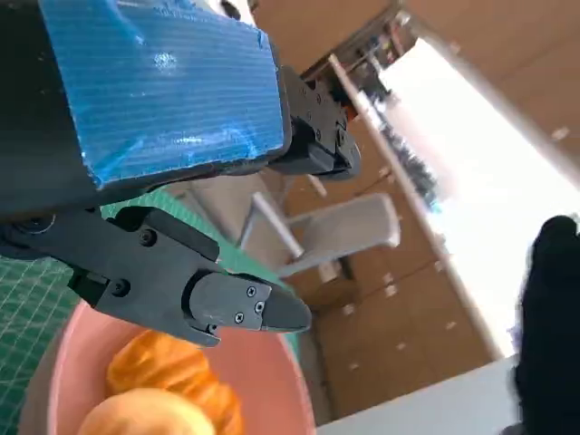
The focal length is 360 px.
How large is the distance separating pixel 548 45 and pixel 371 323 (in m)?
1.831

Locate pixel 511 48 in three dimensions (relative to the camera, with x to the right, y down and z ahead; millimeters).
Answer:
(1333, -1026, 2106)

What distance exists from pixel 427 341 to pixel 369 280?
1.476 feet

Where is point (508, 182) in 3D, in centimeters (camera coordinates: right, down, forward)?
(130.5, -22.0, 209.3)

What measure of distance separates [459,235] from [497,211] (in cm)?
25.1

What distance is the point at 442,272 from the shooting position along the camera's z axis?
1.789m

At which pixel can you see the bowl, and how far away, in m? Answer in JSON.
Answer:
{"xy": [273, 381], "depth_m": 0.295}

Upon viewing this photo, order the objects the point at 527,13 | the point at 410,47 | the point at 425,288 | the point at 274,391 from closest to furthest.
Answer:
the point at 274,391
the point at 425,288
the point at 527,13
the point at 410,47

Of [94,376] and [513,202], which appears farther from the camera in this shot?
[513,202]

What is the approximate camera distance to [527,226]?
76.17 inches

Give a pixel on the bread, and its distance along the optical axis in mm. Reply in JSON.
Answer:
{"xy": [171, 368], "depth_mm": 244}

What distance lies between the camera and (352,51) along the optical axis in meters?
3.585

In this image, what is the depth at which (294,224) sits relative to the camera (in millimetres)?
1424

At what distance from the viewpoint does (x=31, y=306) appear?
0.810 feet

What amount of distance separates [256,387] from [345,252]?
2.410ft

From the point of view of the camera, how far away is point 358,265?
6.856ft

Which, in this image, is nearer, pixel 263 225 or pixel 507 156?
pixel 263 225

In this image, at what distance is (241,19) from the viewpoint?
45.14 inches

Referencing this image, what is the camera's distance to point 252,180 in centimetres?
138.5
